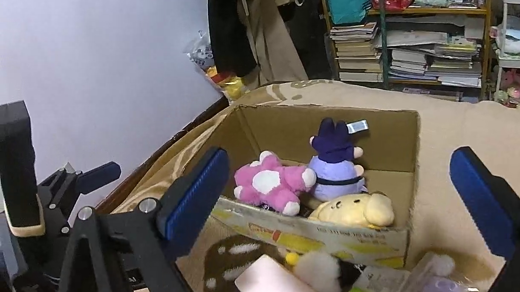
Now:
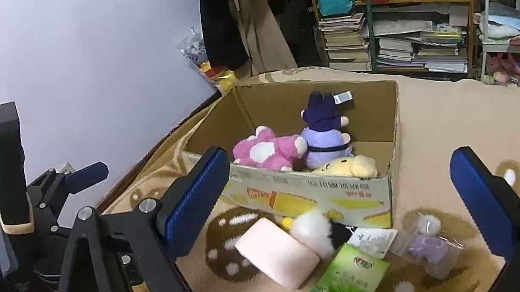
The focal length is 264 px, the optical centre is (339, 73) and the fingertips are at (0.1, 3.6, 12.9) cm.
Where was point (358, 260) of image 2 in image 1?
out of view
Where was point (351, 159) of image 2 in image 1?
[364, 200]
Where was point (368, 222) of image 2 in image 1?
[379, 263]
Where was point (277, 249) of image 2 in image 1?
[280, 290]
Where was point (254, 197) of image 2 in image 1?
[256, 231]
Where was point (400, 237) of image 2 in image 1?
[412, 279]
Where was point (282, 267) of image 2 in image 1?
out of view
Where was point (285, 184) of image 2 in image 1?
[291, 226]
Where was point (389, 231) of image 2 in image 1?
[401, 272]
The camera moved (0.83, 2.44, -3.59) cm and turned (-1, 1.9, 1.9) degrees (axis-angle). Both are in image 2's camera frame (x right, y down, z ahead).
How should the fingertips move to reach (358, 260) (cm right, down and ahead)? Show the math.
Same point in image 1: out of view, so can't triangulate
Depth by eye ≈ 21.0 cm
Right of the camera ≈ 1.9 cm
Down from the camera ≈ 18.4 cm
Offset = (right, down, depth) - fingertips = (1.9, 18.4, 21.0) - (0.1, 3.6, 12.9) = (1.8, 14.8, 8.1) cm
Between the fingers? no
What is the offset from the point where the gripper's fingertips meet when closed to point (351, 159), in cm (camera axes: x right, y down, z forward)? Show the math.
Same point in image 1: (364, 200)
Lens distortion: too large to triangulate
Depth by eye ≈ 26.6 cm
Right of the camera ≈ 1.2 cm
Down from the camera ≈ 9.1 cm
Offset = (right, down, depth) - fingertips = (1.2, 9.1, 26.6) - (0.1, 3.6, 12.9) = (1.1, 5.5, 13.7) cm
Between the fingers? no
